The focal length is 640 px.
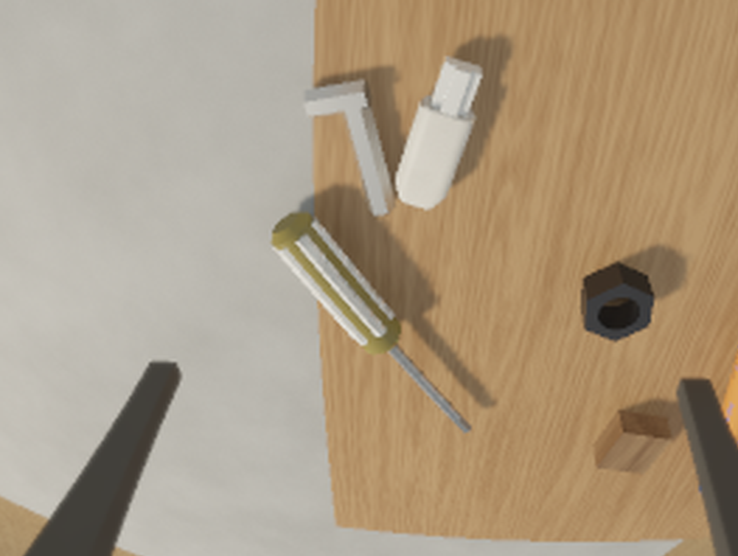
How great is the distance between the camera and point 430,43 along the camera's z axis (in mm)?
188

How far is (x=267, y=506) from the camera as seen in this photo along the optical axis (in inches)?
14.69

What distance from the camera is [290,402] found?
306 mm

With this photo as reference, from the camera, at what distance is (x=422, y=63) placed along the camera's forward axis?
19.2 cm

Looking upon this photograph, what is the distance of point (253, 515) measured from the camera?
38.3 centimetres

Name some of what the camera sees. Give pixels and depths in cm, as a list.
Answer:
- nut (624, 313): 23.6 cm
- block (632, 442): 27.2 cm
- plug (439, 136): 19.4 cm
- screwdriver (349, 296): 23.3 cm
- hex key (360, 133): 20.1 cm

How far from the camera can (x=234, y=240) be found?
249 millimetres

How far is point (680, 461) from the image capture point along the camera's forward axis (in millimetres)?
301
